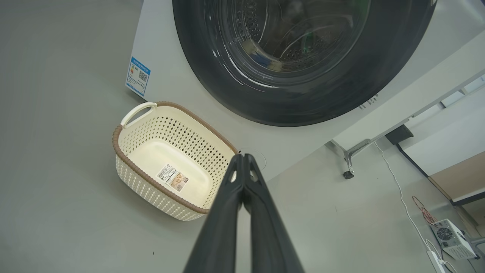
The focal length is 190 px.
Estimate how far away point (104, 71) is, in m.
0.60
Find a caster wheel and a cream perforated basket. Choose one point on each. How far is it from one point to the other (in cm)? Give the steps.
Caster wheel: at (347, 174), depth ≈ 114.3 cm
Cream perforated basket: at (169, 138), depth ≈ 55.6 cm
Difference in the image plane ≈ 91.1 cm
Depth difference = 114.3 - 55.6 = 58.7 cm
Total distance = √(difference in the image plane² + depth difference²) = √(91.1² + 58.7²) = 108.4 cm
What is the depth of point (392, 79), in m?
0.34
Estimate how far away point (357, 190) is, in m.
1.15
